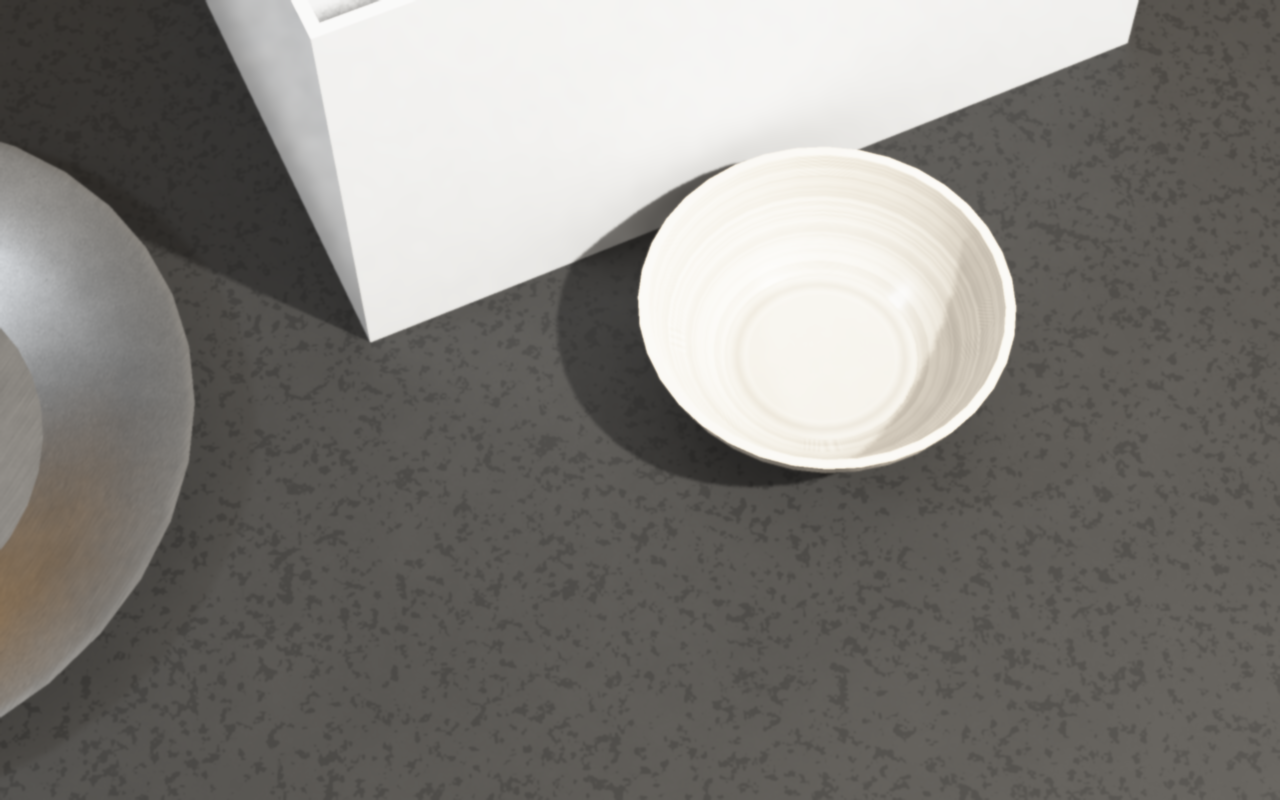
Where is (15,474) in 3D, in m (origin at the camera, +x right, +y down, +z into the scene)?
(-0.208, 0.025, 0.848)

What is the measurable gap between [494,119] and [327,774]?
0.212m

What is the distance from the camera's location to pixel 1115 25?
0.923 meters

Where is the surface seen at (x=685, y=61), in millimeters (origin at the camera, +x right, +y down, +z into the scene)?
(15, -109, 821)

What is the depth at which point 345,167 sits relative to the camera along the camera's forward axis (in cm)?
78.7

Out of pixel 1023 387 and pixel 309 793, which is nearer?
pixel 309 793

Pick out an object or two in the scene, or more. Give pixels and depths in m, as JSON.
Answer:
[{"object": "bowl", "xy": [826, 309], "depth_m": 0.877}]

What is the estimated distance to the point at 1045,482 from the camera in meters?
0.849

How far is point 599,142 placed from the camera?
83.8 cm

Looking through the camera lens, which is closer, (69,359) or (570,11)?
(570,11)

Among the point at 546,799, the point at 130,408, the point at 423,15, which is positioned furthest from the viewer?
the point at 130,408

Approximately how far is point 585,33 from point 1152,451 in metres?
0.239

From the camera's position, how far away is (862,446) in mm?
845

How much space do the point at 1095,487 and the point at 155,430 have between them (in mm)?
312

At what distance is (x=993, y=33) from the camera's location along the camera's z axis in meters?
0.891

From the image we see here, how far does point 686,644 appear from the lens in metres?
0.821

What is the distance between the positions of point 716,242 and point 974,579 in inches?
5.72

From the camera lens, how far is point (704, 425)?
32.11 inches
